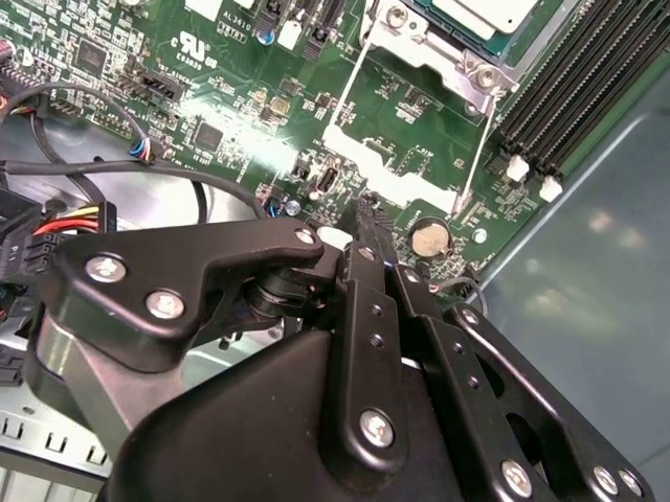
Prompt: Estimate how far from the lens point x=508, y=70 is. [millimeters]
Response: approximately 178 millimeters

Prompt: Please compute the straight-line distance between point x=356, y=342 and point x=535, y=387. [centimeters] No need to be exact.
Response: approximately 5 centimeters

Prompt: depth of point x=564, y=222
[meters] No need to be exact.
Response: approximately 0.20 meters

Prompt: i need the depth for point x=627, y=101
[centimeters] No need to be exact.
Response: approximately 19 centimeters

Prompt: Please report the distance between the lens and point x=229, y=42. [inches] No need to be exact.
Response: approximately 7 inches

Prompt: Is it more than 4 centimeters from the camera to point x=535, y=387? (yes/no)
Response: yes

